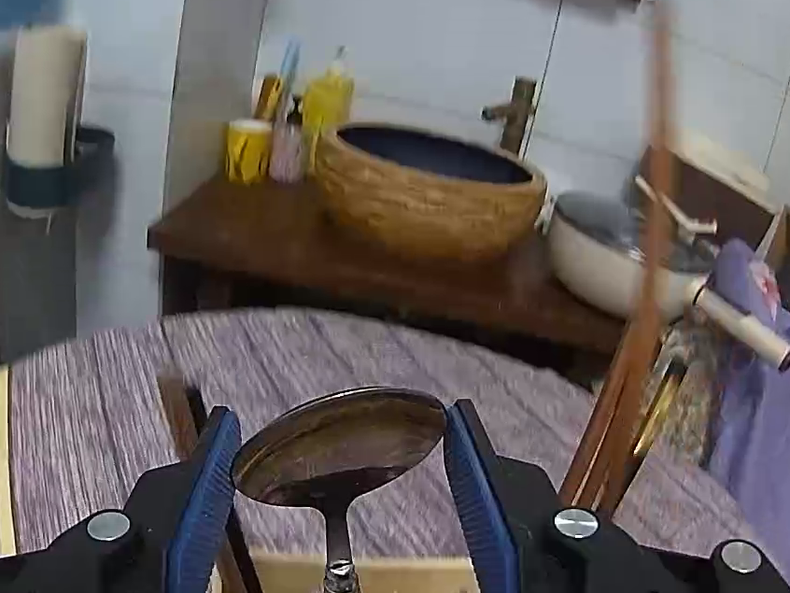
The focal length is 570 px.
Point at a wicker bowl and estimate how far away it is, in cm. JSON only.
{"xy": [420, 192], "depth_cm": 76.9}
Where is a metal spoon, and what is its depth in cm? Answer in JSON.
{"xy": [331, 449], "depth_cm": 12.1}
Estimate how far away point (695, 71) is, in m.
1.010
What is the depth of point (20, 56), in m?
0.571
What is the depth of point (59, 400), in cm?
44.2
